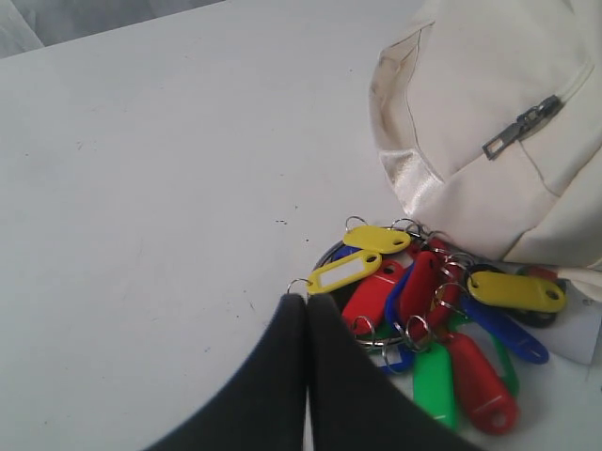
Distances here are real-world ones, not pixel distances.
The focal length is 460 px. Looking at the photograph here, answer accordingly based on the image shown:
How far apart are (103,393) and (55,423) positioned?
0.028 meters

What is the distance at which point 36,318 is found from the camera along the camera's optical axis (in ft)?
1.019

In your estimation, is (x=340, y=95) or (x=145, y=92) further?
(x=145, y=92)

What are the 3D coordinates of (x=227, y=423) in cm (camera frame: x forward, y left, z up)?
(6.5, 1.0, -3.0)

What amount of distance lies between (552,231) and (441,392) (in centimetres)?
8.6

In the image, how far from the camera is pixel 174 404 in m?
0.247

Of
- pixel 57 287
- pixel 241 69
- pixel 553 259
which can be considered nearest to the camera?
pixel 553 259

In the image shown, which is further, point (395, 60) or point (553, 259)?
point (395, 60)

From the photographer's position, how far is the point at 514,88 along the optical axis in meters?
0.239

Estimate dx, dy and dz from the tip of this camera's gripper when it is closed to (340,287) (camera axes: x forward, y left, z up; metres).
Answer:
(0.140, -0.021, -0.015)

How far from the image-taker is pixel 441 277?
246 millimetres

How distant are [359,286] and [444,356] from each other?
0.184 feet

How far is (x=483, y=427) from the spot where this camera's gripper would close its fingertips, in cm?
13.3

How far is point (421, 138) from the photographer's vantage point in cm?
28.0

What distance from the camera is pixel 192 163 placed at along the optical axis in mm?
396

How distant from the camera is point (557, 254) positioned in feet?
0.715

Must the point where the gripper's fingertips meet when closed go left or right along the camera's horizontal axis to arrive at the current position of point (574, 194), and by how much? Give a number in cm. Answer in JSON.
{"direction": "right", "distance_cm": 11.2}

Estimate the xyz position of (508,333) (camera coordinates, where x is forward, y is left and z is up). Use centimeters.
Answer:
(22.0, -9.8, -6.1)

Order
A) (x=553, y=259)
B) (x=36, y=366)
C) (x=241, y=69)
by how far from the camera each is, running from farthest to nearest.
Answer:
(x=241, y=69)
(x=36, y=366)
(x=553, y=259)

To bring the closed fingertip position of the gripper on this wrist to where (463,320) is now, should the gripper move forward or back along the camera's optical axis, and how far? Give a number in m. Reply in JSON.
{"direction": "forward", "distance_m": 0.112}

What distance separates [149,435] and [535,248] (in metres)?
0.212

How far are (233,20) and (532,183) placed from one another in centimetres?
46.8

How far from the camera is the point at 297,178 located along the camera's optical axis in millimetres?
355

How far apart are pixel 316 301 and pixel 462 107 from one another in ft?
0.627

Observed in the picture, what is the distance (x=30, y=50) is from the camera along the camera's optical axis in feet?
2.394

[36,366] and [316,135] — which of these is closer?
[36,366]

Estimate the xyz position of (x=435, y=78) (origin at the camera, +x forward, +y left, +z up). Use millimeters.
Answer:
(296, -86, 80)
